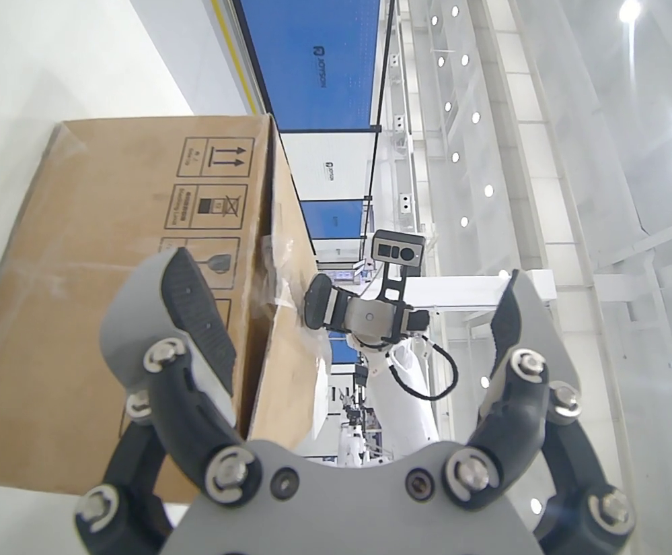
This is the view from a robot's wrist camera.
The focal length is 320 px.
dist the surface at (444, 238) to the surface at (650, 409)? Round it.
4.5 m
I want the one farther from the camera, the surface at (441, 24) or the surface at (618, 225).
The surface at (441, 24)
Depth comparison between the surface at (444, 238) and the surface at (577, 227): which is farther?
The surface at (444, 238)
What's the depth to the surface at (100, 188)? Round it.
0.2 m
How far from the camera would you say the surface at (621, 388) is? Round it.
4.1 m
